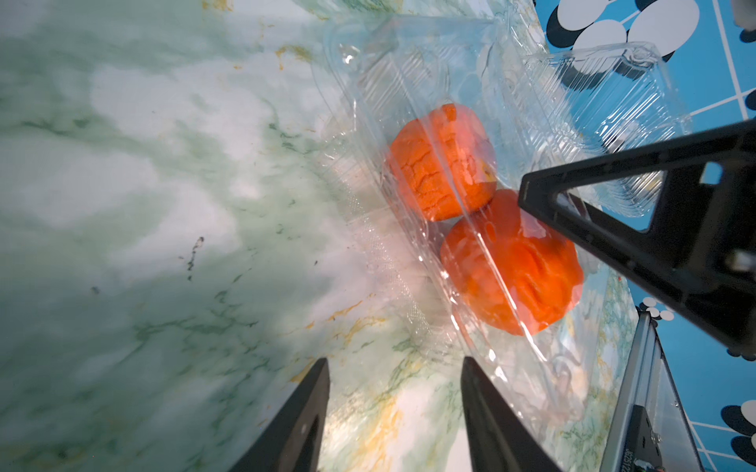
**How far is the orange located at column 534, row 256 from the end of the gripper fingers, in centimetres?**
8.4cm.

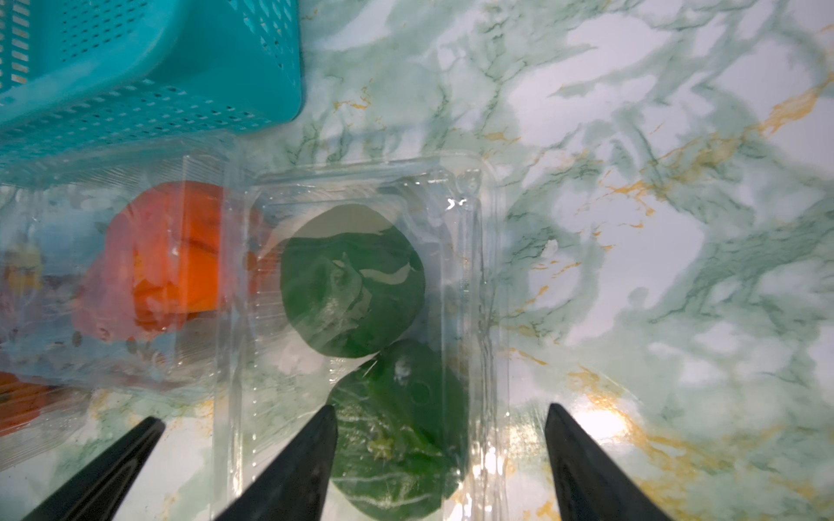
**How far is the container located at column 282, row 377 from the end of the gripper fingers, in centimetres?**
15.2cm.

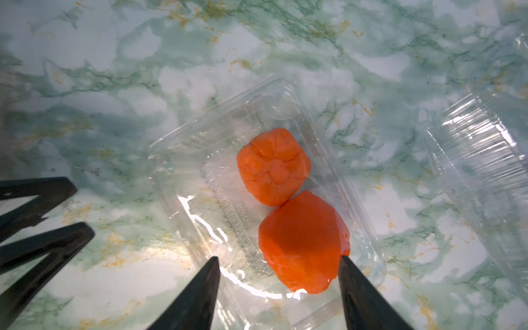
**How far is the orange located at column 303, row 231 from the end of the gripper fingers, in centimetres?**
4.9cm.

